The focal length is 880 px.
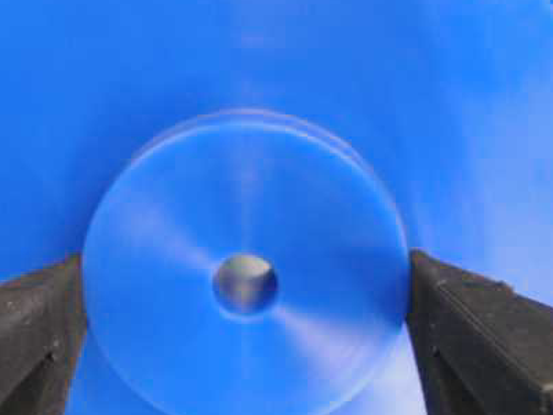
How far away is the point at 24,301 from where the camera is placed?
13.4 cm

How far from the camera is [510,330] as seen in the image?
0.377 feet

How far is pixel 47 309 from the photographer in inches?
5.68

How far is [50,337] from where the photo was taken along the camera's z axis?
146 millimetres

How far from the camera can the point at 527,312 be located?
4.76 inches
